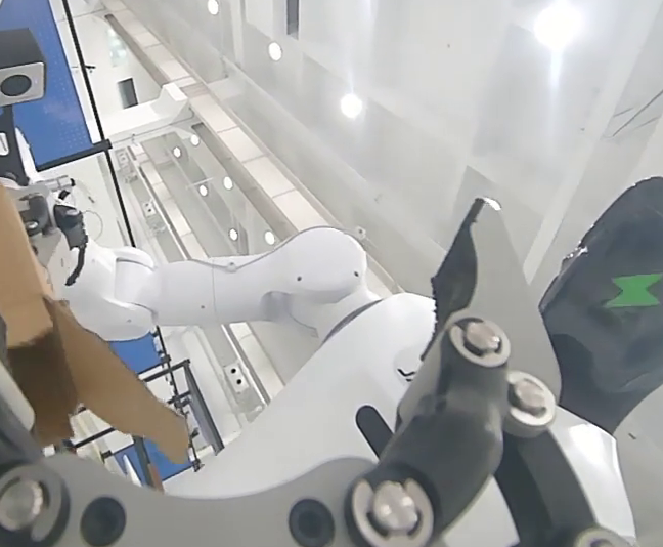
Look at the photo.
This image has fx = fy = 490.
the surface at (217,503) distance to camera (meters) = 0.06
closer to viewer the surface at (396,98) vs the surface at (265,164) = surface at (396,98)
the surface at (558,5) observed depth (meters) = 3.80
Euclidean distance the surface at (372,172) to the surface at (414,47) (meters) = 1.53
